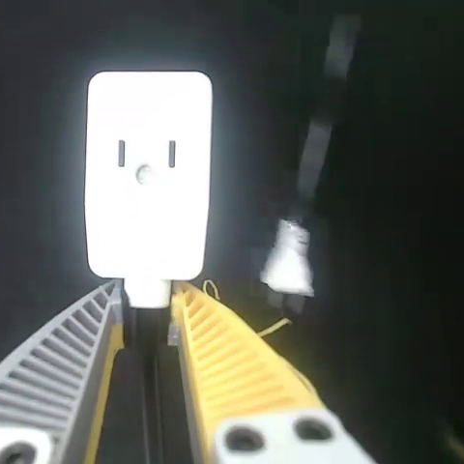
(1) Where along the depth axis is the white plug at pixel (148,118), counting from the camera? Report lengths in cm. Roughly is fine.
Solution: 11 cm.
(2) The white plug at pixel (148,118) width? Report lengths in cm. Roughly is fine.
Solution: 3 cm.
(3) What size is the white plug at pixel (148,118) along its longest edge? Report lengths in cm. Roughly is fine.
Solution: 6 cm.
